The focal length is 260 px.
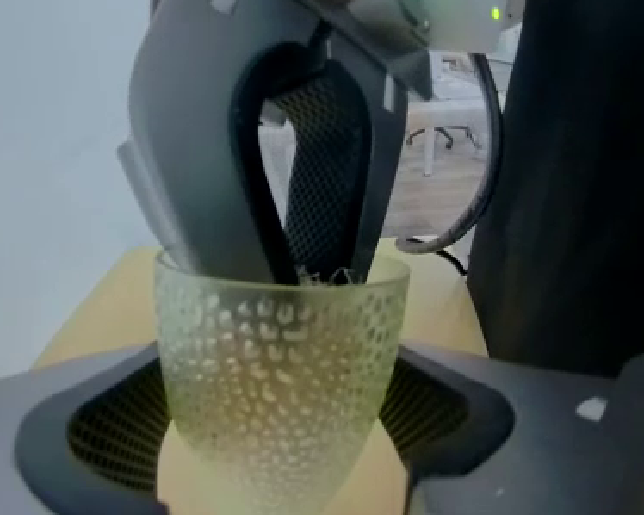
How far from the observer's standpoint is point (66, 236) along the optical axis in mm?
312

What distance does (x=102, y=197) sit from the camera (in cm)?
37.9

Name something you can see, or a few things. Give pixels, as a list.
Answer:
- translucent yellow-green cup [272, 362]

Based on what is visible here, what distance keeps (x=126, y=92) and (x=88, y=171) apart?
21.5 cm

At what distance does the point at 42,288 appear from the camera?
27.1 centimetres

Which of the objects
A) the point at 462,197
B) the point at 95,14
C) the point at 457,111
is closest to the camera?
the point at 95,14

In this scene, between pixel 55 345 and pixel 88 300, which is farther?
pixel 88 300

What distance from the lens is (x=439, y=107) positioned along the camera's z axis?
793mm

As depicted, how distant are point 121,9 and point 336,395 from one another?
77.2 centimetres

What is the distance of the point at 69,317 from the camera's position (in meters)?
0.326

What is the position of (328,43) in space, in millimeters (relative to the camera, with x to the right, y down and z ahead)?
(6, -83, 82)

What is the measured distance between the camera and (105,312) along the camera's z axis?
0.335 metres

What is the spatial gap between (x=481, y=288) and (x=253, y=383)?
292 mm

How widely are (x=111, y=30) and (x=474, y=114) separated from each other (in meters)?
1.098

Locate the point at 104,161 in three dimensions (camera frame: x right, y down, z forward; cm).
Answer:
(-42.2, -17.9, 37.0)

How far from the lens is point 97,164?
355mm

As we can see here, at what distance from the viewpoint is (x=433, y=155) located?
2.230m

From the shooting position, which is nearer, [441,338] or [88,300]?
[441,338]
